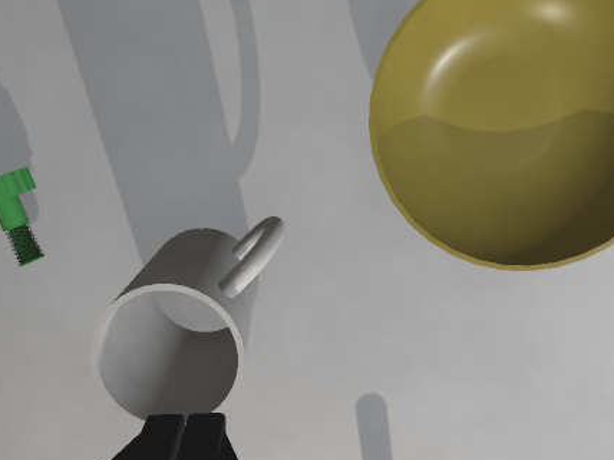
Input: Can you tell me which is farther away, the bolt seen at (7,209) or the surface at (518,432)? Tell me briefly.
Output: Probably the surface at (518,432).
Input: Tell me how far into the scene the bowl seen at (531,109) sits, measured from the camera. Use cm. Tell me briefly.
Output: About 35.9 cm.
Input: What's the distance to the mug seen at (181,330) from the camera position (cm)? Answer in a sentence.
Output: The camera is 37.8 cm from the mug seen at (181,330).
Input: Where along the depth axis is the surface at (525,267), counting from the camera (cm)? Tell me briefly.
Output: Estimated at 33.8 cm.
